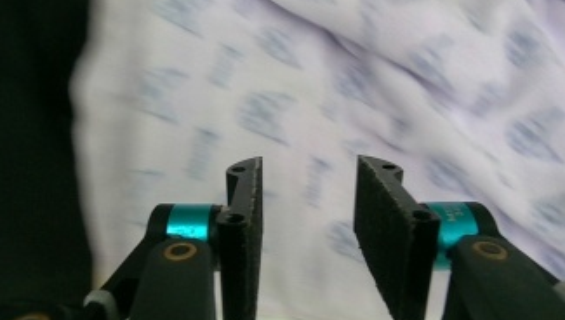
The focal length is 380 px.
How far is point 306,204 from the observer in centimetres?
20.3

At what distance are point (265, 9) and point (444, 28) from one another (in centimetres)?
11.1

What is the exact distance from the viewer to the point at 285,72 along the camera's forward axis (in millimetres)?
224

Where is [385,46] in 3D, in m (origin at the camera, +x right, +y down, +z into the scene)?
(0.061, -0.068, 0.232)

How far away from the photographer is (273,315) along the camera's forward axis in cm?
18.7

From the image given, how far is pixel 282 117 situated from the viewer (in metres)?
0.216

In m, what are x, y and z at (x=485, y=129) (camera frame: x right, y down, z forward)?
(0.116, -0.017, 0.219)

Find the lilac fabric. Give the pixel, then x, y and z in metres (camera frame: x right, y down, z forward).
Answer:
[338, 79], at (0.032, -0.047, 0.224)

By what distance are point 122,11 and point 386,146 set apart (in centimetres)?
17.8

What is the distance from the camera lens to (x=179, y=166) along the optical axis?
0.206 m

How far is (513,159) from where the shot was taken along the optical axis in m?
0.214

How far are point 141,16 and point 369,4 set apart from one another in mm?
140

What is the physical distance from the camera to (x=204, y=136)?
21.1cm

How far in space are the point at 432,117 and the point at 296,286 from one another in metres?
0.122

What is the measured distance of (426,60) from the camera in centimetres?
23.1
